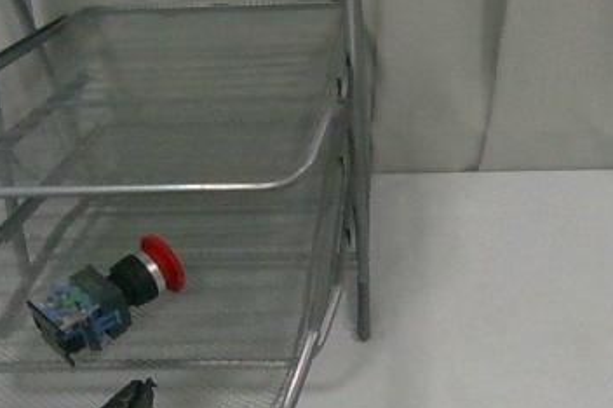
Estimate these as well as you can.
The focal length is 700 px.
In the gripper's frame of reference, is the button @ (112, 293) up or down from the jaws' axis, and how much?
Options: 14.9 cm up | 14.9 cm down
14.9 cm down

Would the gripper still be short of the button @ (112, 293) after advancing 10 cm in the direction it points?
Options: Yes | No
Yes

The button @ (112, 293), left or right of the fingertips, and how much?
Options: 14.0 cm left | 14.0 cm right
14.0 cm left

